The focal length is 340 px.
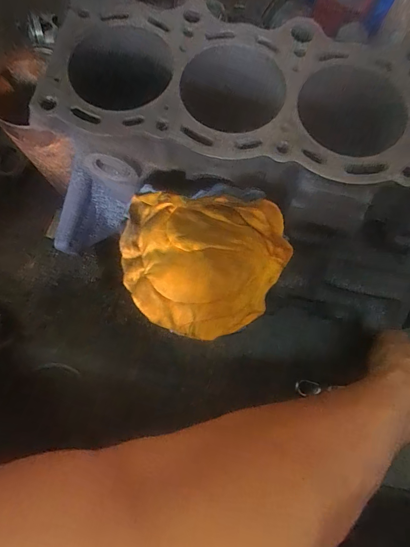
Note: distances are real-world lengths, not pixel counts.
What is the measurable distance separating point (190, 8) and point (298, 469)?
1.147 feet

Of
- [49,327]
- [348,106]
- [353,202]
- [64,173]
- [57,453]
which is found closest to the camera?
[57,453]

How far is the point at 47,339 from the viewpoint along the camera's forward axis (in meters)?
0.490

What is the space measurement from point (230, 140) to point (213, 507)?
0.749 feet

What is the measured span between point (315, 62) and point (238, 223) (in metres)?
0.145

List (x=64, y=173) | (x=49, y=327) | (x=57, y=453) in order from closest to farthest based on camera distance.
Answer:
(x=57, y=453)
(x=64, y=173)
(x=49, y=327)

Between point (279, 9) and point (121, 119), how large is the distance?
43.2 centimetres

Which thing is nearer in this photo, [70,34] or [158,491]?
[158,491]

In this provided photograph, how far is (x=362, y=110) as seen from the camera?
287 millimetres

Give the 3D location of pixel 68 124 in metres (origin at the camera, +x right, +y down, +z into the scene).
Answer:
(-0.107, -0.118, 0.265)

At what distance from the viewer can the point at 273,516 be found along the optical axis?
0.448 feet

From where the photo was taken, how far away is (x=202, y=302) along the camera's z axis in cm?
29.0

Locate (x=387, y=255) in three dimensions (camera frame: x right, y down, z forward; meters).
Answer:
(0.195, -0.019, 0.366)

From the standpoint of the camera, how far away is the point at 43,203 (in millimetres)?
524

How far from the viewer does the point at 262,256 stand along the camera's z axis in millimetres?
326

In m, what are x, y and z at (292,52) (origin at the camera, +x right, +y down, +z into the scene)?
(0.074, -0.188, 0.283)

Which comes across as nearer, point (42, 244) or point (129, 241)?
point (129, 241)

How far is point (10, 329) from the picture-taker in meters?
0.487

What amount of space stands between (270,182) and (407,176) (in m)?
0.101

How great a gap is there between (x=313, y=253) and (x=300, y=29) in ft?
0.703

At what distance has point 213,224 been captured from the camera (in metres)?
0.303

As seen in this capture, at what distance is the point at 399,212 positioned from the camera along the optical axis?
287 millimetres
